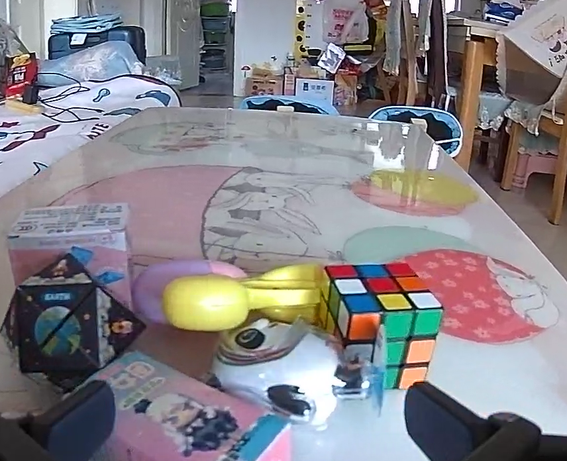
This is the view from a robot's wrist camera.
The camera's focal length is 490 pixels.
### Nearer to camera: the spot at 423,63, or the white toy?
white toy

### Estimate depth: the spot at 197,447. [centimetres] Leave out the unit.
14.7

### what is distance of the pink box at 199,437 to the camera
[centimetres] Leave out the unit.
15.1

### Give the depth of the spot at 24,329 relative to the camera. [centimetres] Leave out the unit.
18.4

